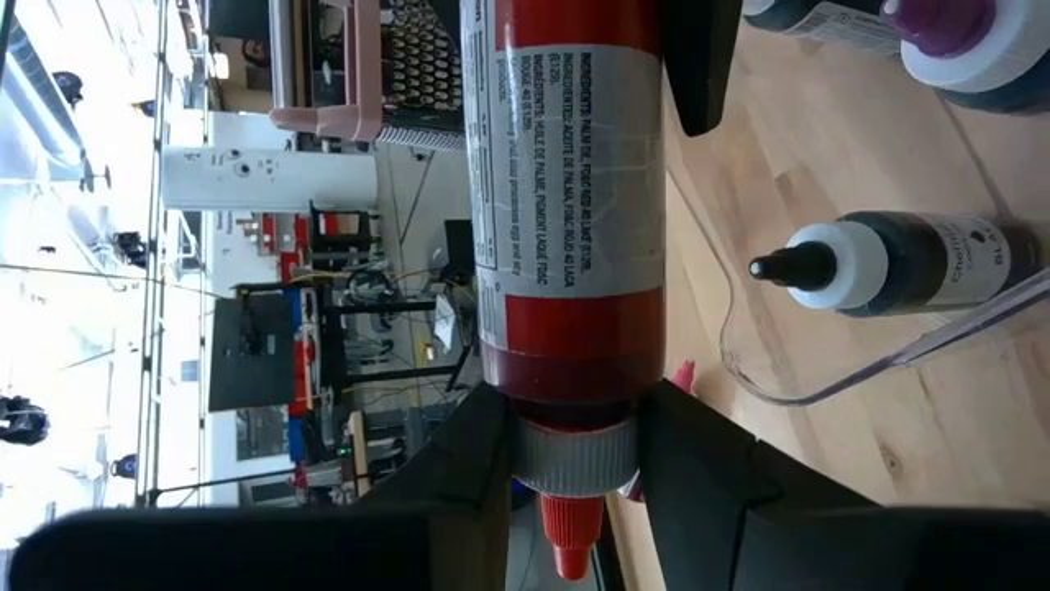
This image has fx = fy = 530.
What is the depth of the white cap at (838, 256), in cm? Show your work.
Actual span: about 2.5 cm
Opposite edges: (838, 222), (838, 307)
Span in pixels = 307 - 222 = 85 px
Distance = focal length * actual span / span in pixels = 530 * 2.5 / 85 = 15.6 cm
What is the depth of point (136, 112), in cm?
442.7
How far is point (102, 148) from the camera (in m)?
4.17
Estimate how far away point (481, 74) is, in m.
0.08
